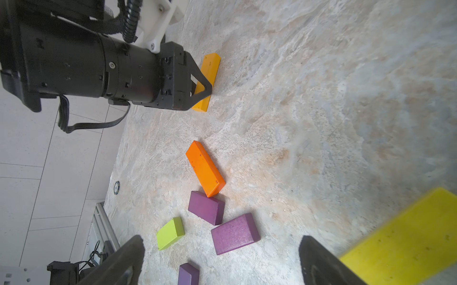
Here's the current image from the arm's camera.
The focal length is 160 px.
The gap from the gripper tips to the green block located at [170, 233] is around 8.4 in.
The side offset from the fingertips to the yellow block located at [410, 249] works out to 4.8 in right.
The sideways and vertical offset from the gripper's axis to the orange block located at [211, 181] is 0.6 in left and 2.0 in down.
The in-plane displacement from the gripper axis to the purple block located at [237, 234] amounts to 0.7 in right and 3.1 in down.
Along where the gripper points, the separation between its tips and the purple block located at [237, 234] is 2.6 in.
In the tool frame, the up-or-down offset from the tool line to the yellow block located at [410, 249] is 0.4 in down.
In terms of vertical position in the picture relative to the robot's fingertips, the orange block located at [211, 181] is further up.
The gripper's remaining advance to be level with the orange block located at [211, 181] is 4.8 in.
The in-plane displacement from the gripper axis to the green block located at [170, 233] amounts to 3.5 in left and 5.9 in down.
